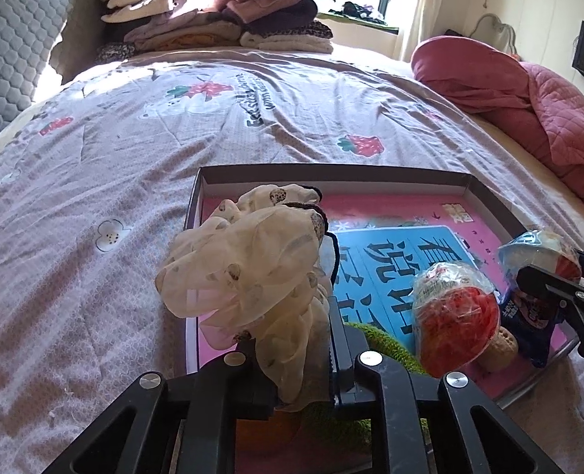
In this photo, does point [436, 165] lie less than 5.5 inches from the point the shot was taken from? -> no
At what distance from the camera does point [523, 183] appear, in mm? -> Its depth is about 356 millimetres.
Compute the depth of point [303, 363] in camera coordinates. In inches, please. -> 3.2 inches from the camera.
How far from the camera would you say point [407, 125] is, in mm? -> Approximately 427 millimetres.
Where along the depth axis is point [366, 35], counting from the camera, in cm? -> Point [366, 35] sits about 221.1 centimetres away.
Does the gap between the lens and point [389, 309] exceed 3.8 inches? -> yes
